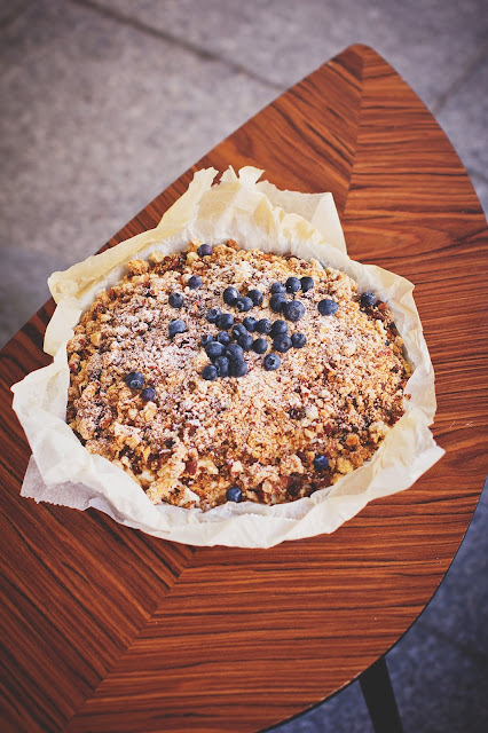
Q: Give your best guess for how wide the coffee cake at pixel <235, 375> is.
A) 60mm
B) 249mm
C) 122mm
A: B) 249mm
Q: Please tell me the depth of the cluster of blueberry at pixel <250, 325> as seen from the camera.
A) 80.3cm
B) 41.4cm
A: A) 80.3cm
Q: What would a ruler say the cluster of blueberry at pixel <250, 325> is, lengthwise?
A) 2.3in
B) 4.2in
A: B) 4.2in
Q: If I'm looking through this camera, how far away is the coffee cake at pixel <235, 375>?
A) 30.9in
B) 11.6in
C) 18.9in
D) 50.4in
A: A) 30.9in
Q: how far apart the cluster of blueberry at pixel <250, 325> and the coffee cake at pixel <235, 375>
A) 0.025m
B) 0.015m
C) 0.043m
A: C) 0.043m
